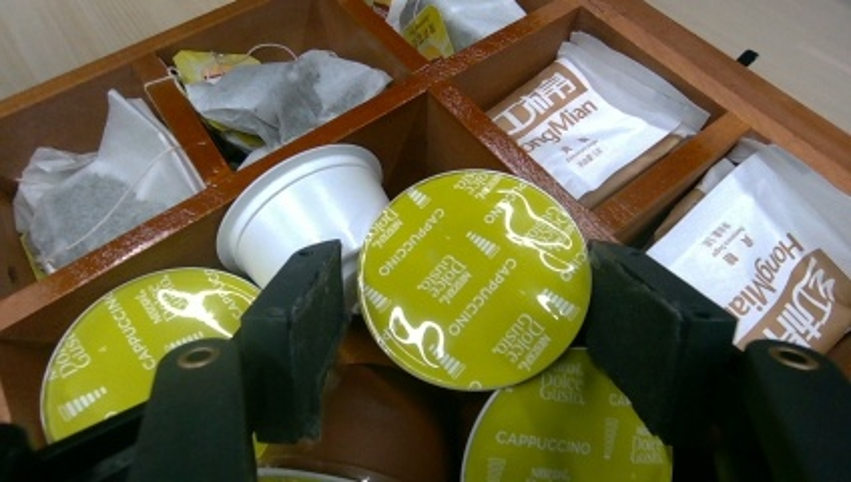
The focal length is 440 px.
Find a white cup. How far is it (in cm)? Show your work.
Location: (318, 201)
Opposite edges: (240, 194), (366, 234)
Size in pixels = √((366 - 240)² + (234 - 194)²) = 132 px
Actual size ≈ 3.3 cm
Distance from the camera = focal length × actual size / size in pixels = 440 × 3.3 / 132 = 11.0 cm
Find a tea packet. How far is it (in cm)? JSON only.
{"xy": [757, 244], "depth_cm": 11.4}
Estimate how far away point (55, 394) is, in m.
0.093
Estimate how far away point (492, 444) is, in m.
0.089
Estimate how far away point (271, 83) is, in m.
0.122
